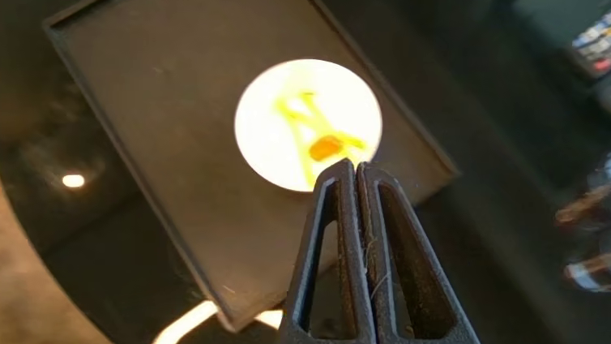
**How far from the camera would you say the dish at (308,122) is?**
47.8 cm

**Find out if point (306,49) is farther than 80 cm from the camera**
no

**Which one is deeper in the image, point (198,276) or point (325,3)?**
point (325,3)

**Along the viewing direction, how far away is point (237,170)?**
47.6 cm

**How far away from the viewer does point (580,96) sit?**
48.7 cm

